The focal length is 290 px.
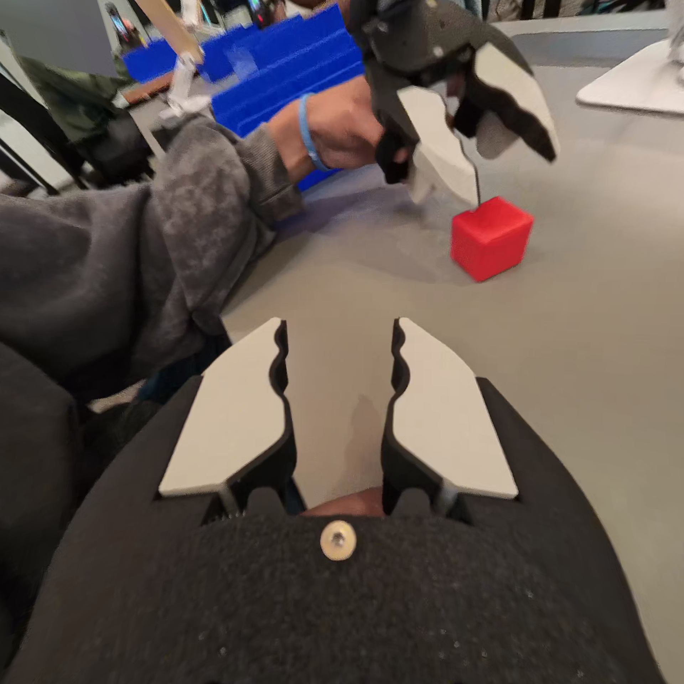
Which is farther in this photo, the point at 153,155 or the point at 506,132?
the point at 153,155

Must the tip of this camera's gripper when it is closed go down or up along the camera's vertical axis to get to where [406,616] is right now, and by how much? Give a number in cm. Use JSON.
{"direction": "down", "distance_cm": 4.9}

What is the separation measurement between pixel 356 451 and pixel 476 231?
0.18 metres

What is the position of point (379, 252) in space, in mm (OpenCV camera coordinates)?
(38, -90, 290)

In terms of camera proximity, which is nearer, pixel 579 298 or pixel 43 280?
pixel 579 298

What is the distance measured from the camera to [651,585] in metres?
0.12

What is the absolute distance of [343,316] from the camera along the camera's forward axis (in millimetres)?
254

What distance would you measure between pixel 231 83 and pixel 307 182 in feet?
3.53

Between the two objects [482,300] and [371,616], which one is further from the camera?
[482,300]

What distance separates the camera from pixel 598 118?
316 millimetres

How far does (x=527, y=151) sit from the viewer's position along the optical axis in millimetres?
317

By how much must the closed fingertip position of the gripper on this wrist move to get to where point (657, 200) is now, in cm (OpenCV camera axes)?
(25.6, -10.5, 8.9)

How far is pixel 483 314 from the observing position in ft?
0.71

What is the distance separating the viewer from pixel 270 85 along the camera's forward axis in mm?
463

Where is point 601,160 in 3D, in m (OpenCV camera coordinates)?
(0.250, -0.175, 0.277)

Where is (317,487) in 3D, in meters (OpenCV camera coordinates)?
(-0.016, 0.091, 0.180)

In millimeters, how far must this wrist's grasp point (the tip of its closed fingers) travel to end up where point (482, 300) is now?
139

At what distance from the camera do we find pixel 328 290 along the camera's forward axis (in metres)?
0.28

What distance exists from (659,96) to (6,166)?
83.8 cm

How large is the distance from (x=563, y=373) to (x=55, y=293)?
1.370 feet

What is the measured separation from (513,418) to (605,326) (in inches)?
6.73

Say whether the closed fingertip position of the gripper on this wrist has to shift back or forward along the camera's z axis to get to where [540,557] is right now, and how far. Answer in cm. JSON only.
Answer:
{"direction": "back", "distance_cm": 9.3}

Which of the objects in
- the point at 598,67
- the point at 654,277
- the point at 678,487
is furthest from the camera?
the point at 598,67

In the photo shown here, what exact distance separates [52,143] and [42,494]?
94.15 inches

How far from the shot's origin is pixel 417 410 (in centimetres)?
7.9

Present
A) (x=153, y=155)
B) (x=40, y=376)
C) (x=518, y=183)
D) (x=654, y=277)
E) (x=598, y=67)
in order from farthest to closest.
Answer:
(x=153, y=155) → (x=598, y=67) → (x=518, y=183) → (x=40, y=376) → (x=654, y=277)

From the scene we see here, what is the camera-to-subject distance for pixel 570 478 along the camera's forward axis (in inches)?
2.48
